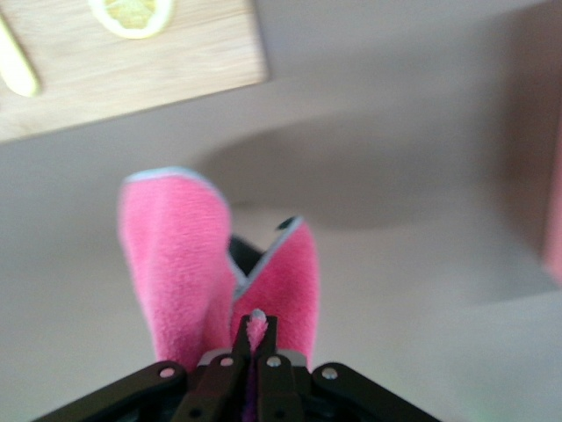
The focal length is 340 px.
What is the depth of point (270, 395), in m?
0.094
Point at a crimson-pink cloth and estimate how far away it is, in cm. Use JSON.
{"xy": [194, 292], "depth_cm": 15.3}
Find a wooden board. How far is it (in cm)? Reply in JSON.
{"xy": [98, 75], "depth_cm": 28.5}
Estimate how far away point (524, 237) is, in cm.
39.1
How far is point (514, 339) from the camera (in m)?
0.468
